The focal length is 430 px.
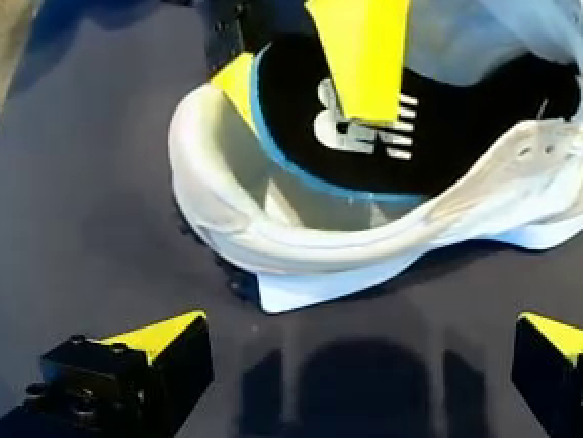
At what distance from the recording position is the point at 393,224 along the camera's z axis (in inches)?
5.61

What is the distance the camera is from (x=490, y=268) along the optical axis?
0.212 meters

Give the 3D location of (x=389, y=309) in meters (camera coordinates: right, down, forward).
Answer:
(0.050, 0.048, 0.217)

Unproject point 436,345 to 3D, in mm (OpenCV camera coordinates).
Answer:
(73, 68, 207)

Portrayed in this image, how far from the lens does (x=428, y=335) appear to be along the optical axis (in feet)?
0.687

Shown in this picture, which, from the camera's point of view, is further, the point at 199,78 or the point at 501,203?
the point at 199,78

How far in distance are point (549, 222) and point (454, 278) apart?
0.059 meters

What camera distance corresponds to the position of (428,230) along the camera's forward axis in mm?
141

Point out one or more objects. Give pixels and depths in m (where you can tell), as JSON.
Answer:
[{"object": "shoe", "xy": [579, 132], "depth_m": 0.118}, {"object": "insole", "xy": [337, 144]}]

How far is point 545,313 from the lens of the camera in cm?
19.9

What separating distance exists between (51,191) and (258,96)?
0.230 metres

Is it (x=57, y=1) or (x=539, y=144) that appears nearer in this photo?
(x=539, y=144)

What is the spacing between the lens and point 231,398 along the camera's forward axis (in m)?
0.219

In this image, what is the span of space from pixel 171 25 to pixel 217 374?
0.818ft

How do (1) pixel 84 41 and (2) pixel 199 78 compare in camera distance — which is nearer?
(2) pixel 199 78

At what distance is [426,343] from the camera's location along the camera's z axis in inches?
8.22

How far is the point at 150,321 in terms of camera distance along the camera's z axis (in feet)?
0.780

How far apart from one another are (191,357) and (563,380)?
0.300 feet
